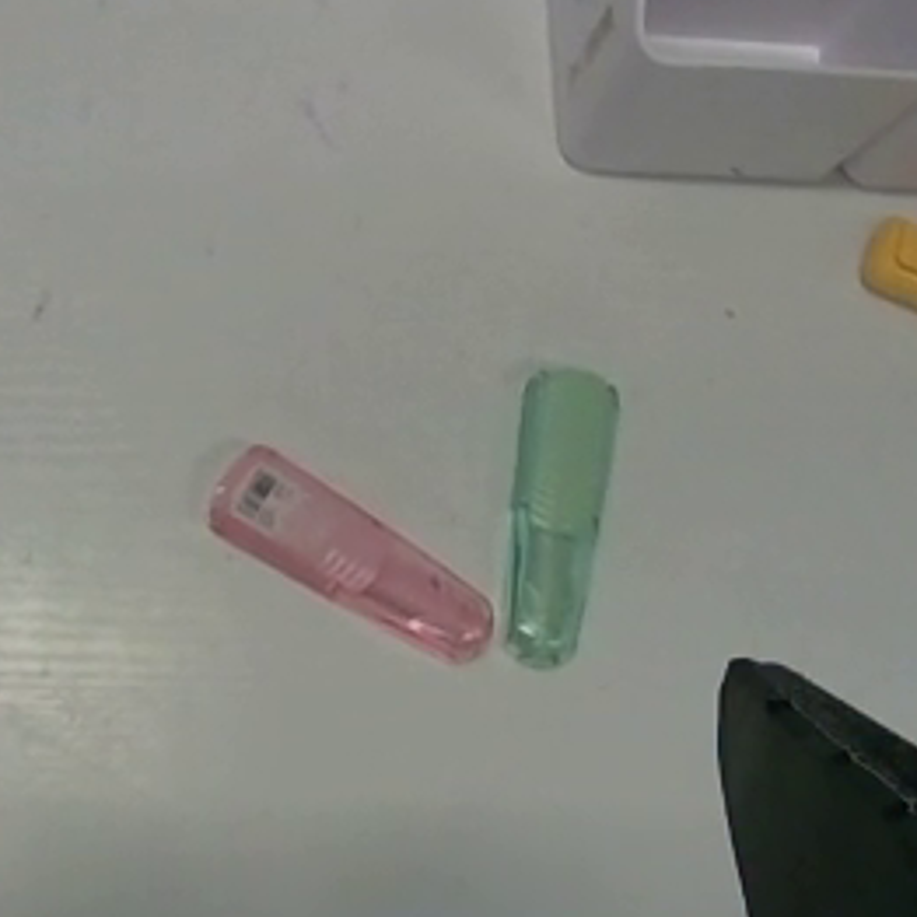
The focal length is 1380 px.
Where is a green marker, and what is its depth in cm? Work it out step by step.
Location: (572, 411)
Endpoints: (534, 667), (576, 372)
Apparent span = sqrt((576 - 534)^2 + (667 - 372)^2) = 298 px
Real span: about 8.5 cm
Distance = focal length * real span / apparent span = 1380 * 8.5 / 298 = 39.4 cm
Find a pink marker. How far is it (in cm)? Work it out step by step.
Location: (274, 509)
Endpoints: (222, 477), (481, 650)
Apparent span = sqrt((481 - 222)^2 + (650 - 477)^2) = 311 px
Real span: about 8.6 cm
Distance = focal length * real span / apparent span = 1380 * 8.6 / 311 = 38.2 cm
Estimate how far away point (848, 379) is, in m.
0.426
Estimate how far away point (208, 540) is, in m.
0.378
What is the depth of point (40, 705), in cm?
36.2
